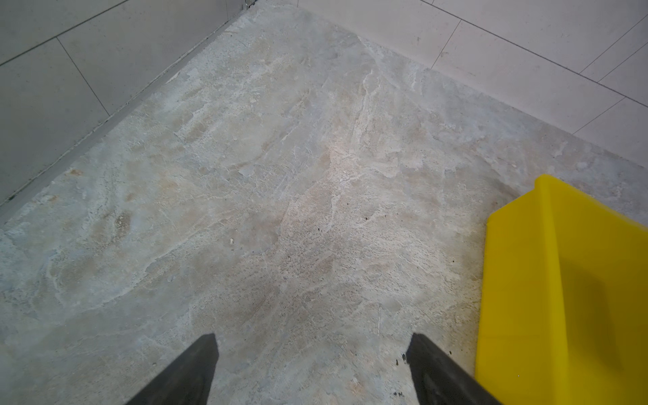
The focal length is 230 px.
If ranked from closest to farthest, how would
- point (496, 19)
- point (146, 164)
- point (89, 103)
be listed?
point (146, 164) → point (89, 103) → point (496, 19)

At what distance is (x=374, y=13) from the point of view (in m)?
0.410

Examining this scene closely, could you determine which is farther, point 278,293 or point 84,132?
point 84,132

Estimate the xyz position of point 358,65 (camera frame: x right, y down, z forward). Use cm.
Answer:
(6.7, -22.3, 38.0)

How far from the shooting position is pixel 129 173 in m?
0.215

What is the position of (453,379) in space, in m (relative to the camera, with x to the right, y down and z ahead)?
(0.040, 0.048, 0.067)

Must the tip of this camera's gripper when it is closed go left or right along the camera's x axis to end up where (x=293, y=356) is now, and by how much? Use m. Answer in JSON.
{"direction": "left", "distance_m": 0.019}

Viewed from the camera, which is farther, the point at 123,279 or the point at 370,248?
the point at 370,248

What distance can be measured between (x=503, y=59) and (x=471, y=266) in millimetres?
373

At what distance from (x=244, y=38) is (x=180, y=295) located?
1.151ft

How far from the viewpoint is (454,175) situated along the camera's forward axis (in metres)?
0.311

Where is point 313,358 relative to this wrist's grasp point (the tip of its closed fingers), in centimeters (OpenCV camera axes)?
(-0.3, 6.2, 8.7)

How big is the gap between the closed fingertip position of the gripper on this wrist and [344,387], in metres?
0.118

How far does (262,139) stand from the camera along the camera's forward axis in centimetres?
26.6

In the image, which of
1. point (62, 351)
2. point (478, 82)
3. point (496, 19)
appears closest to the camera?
point (62, 351)

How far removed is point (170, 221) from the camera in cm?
20.3

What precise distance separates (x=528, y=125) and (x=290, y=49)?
44.8 centimetres

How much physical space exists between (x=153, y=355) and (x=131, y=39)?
0.342 meters

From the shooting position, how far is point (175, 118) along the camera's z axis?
0.835 ft

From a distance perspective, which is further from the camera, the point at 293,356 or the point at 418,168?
the point at 418,168

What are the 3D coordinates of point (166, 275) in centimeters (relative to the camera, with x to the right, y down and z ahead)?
(-12.3, 5.2, 18.5)

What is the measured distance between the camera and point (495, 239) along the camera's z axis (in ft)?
0.826

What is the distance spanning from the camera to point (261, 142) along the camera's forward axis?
0.264m

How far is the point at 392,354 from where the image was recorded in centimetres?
19.5

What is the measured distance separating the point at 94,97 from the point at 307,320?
343 mm

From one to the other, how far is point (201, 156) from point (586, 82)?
620 mm

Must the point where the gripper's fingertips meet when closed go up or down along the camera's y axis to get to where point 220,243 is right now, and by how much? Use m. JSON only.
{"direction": "up", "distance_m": 0.020}
